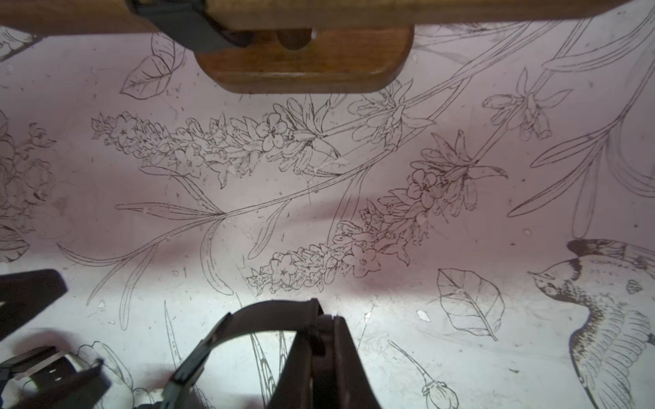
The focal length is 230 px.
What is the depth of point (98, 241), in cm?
16.8
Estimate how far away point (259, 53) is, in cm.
13.2
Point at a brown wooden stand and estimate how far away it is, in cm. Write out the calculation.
Position in the image: (346, 61)
Endpoints: (199, 65), (405, 59)
Size in the image = √((405 − 199)² + (65 − 59)²) = 206 px
Actual size ≈ 11.8 cm
Distance from the camera = focal length × actual size / size in the image = 230 × 11.8 / 206 = 13.2 cm
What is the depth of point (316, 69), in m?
0.129
